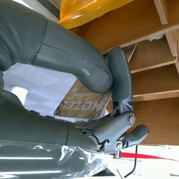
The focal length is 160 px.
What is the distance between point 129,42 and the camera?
123 mm

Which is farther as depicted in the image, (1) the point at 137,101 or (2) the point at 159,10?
(1) the point at 137,101

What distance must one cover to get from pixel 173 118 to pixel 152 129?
0.104 feet

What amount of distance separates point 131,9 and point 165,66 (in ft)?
0.195

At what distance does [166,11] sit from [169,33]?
1.5cm

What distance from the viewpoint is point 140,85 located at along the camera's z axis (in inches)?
6.06

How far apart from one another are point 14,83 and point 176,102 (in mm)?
3191

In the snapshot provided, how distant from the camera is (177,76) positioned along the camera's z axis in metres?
0.130

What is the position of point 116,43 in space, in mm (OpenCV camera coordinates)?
(22, -39, 132)

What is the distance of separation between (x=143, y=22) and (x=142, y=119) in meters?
0.141

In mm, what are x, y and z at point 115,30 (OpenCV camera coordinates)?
(23, -51, 139)

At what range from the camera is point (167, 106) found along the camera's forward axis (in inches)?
7.83

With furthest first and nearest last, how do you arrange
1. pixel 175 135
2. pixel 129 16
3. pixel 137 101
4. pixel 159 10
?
pixel 137 101
pixel 175 135
pixel 129 16
pixel 159 10

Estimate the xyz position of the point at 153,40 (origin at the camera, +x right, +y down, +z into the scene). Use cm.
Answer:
(5.5, -4.2, 13.3)

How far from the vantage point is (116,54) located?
0.405 feet

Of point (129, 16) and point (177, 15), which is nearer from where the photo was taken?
point (177, 15)

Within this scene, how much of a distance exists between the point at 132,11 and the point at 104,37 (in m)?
0.033

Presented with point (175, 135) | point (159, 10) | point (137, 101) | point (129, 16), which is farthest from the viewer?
point (137, 101)

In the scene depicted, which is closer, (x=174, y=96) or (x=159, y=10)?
(x=159, y=10)

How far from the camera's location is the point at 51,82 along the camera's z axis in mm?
2677

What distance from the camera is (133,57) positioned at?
0.471ft

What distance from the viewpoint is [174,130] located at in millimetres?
181

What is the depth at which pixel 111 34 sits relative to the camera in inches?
5.55
